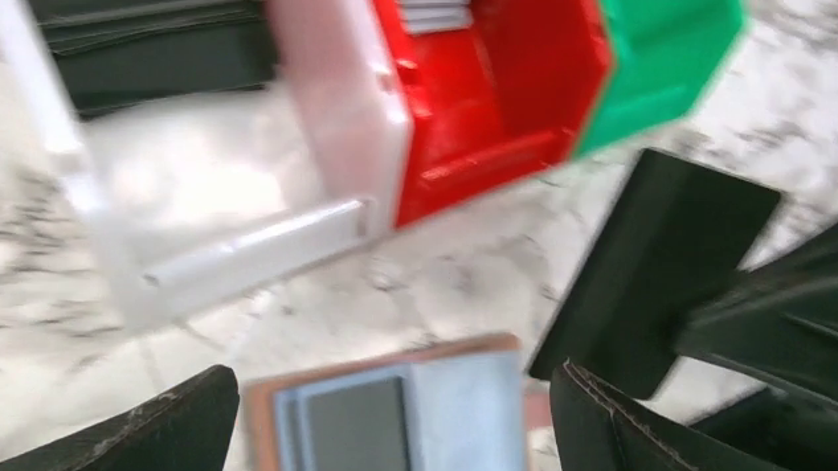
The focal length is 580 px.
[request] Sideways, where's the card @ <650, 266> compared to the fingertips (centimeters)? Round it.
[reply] Looks like 8 centimeters right.
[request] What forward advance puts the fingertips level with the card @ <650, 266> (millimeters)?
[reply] Roughly 43 millimeters ahead of the tips.
